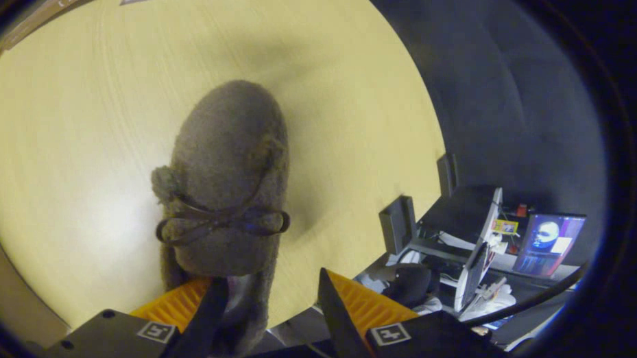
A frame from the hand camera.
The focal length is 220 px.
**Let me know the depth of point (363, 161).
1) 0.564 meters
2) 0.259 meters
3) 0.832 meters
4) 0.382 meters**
2)

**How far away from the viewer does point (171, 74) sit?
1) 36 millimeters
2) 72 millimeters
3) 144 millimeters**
3)

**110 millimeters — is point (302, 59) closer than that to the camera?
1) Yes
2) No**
2)

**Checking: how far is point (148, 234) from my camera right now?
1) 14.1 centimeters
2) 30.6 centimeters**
1)

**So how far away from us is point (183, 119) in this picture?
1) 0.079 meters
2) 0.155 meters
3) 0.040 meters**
2)

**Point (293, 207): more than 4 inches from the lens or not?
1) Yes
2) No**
1)

